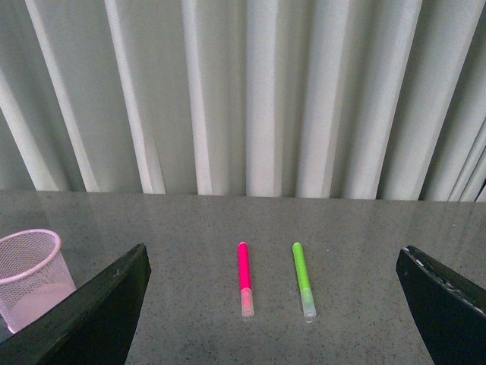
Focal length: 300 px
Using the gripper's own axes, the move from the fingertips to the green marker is 7.7 cm right, 26.1 cm down and 22.2 cm forward.
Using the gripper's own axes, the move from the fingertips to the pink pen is 0.6 cm left, 26.1 cm down and 23.0 cm forward.
